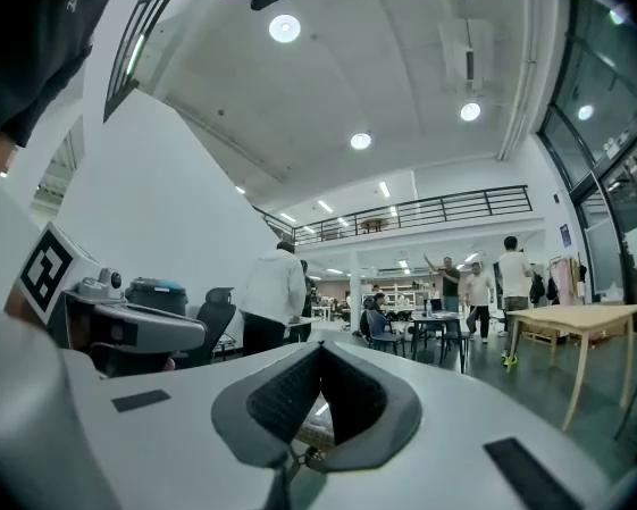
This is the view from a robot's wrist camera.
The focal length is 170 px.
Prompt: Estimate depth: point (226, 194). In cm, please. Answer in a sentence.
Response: The camera sees point (226, 194) at a depth of 256.0 cm.

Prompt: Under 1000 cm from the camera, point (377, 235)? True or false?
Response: true

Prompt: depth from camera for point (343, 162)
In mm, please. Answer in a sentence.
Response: The range from the camera to point (343, 162) is 5397 mm.

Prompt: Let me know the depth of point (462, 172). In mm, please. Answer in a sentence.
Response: The z-distance from the camera to point (462, 172) is 3836 mm.

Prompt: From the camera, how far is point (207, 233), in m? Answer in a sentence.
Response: The depth of point (207, 233) is 2.170 m.

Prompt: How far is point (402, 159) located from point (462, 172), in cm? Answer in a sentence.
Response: Taking depth into account, point (402, 159) and point (462, 172) are 182.7 cm apart.

